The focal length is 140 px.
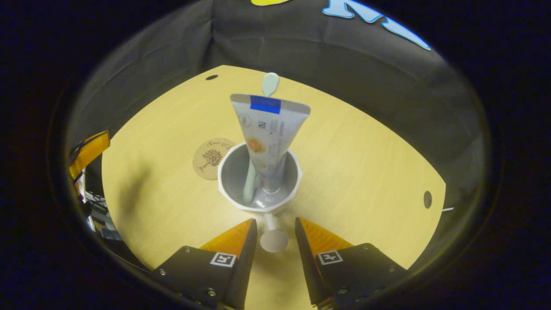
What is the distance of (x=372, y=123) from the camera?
12.27 inches

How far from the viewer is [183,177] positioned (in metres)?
0.219

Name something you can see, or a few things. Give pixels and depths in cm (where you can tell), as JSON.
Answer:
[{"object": "white toothpaste tube", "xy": [269, 133]}, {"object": "white cup", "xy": [232, 173], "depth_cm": 15.2}, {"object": "pale green toothbrush", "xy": [270, 83]}, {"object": "wooden desktop", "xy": [362, 164], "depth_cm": 24.1}, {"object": "round cork coaster", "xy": [208, 157], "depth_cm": 24.0}]

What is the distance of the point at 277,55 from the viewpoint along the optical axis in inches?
16.89

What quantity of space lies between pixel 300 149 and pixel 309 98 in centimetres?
19.8

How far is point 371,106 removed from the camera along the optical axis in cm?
35.4

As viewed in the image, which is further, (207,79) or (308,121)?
(207,79)

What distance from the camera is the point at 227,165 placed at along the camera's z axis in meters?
0.142

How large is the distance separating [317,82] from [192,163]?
48.4 centimetres

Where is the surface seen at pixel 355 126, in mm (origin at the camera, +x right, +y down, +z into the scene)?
(198, -80, 299)

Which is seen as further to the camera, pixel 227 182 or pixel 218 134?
pixel 218 134

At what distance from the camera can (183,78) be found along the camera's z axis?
1.975 feet

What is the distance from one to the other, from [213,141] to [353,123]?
32.9cm

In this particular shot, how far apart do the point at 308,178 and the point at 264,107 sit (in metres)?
0.179

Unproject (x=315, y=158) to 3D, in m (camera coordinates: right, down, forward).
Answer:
(0.073, 0.007, 0.247)

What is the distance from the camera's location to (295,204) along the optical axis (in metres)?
0.201

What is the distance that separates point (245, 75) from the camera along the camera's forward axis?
431mm

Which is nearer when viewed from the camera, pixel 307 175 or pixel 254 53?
pixel 307 175
